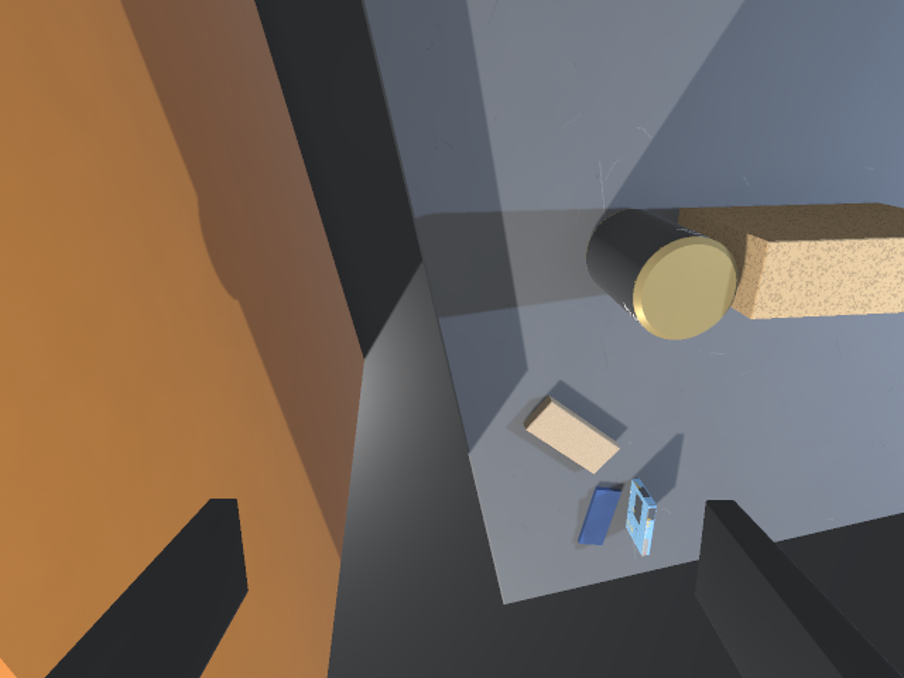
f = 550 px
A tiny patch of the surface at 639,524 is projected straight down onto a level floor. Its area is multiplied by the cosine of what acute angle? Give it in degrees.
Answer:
approx. 89°
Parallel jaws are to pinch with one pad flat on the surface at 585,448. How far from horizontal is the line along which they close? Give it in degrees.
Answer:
approx. 90°
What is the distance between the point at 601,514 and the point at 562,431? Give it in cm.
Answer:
approx. 12.4 centimeters
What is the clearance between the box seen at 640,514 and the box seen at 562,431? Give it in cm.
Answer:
approx. 4.7 centimeters
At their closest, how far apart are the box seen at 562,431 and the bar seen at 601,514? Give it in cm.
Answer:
approx. 2.7 centimeters
